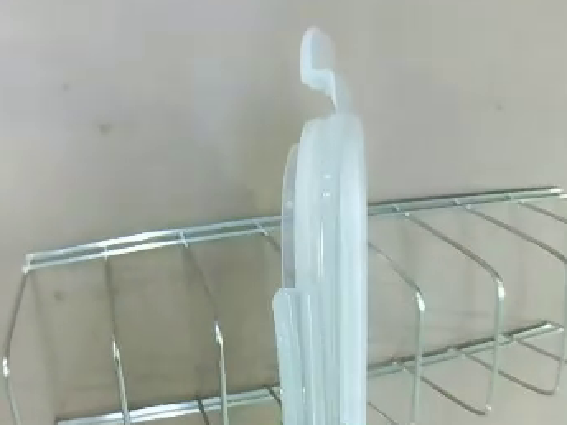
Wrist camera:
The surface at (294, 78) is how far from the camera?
About 275 millimeters.
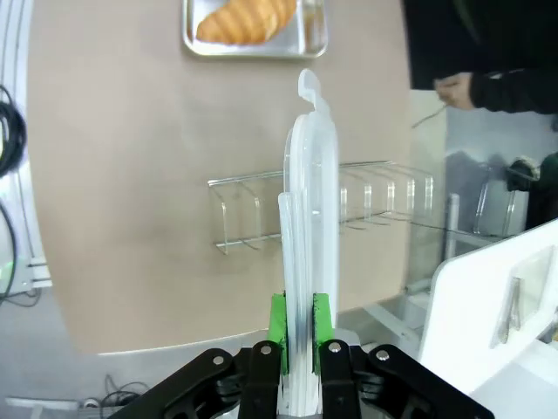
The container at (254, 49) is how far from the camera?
About 369 millimeters.
